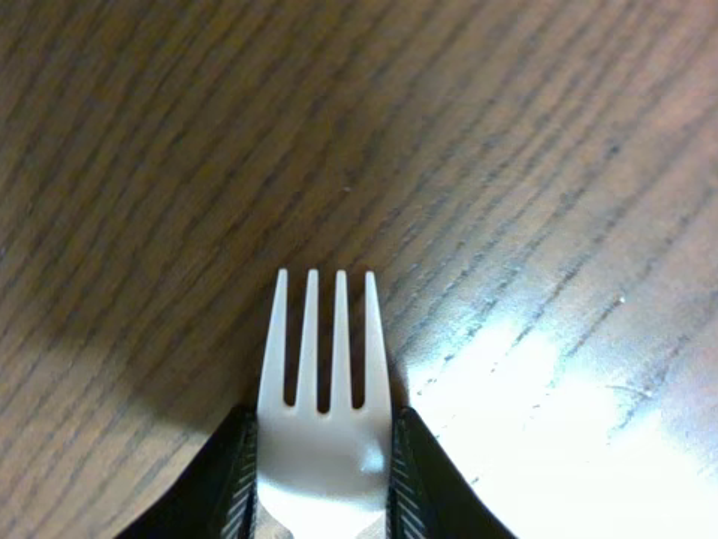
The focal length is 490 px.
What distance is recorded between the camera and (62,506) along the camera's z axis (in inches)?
3.91

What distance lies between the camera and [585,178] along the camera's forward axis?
0.09m

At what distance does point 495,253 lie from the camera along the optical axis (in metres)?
0.09

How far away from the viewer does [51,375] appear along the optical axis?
0.295 feet

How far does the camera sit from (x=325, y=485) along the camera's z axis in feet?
0.30

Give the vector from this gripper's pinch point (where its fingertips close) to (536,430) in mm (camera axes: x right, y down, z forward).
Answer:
(43, -2, 5)

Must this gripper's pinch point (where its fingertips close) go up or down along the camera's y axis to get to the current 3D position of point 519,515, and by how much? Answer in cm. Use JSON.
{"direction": "down", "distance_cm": 1.8}

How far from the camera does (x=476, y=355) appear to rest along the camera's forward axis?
9.4cm

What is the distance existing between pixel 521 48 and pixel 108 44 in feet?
0.21

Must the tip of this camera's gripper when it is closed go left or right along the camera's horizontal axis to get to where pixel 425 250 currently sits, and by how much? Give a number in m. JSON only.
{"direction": "right", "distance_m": 0.019}

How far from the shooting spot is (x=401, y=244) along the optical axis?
8.6 cm

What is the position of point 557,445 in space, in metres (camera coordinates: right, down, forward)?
(0.040, 0.035, 0.101)

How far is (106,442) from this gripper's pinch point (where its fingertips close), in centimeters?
4.4

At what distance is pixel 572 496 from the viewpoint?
0.10 metres

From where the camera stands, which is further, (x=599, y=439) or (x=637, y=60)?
(x=599, y=439)

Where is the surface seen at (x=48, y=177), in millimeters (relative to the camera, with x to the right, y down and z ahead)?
(-53, -16, 79)

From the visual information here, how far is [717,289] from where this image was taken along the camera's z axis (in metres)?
0.09

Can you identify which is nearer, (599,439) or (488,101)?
(488,101)

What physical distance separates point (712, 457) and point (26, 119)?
144 mm

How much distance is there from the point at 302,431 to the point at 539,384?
46mm

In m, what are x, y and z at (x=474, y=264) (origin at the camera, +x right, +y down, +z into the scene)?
(0.020, -0.001, 0.088)

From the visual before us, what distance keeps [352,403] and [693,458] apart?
0.07m

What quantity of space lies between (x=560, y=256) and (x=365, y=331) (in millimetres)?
37

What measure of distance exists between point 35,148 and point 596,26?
93 millimetres
